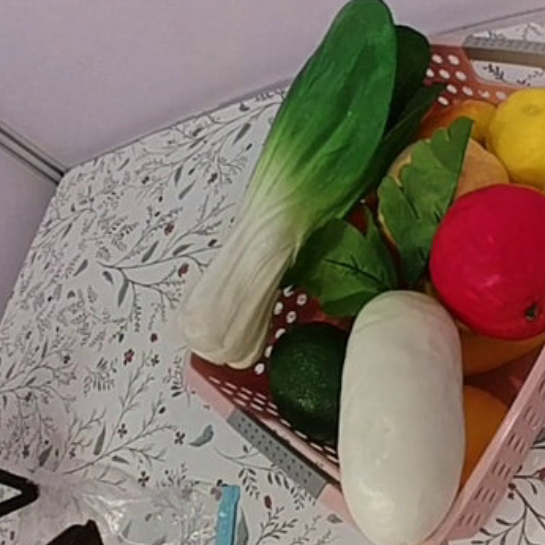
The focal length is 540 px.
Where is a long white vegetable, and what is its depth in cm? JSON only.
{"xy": [402, 419], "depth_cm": 21.1}
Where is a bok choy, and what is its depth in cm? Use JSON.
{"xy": [288, 190], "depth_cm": 29.6}
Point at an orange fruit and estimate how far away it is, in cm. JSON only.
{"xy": [484, 414], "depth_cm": 24.5}
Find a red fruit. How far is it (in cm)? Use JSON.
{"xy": [504, 261], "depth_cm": 23.0}
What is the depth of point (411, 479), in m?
0.20
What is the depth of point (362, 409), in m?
0.22
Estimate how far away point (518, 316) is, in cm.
23.5
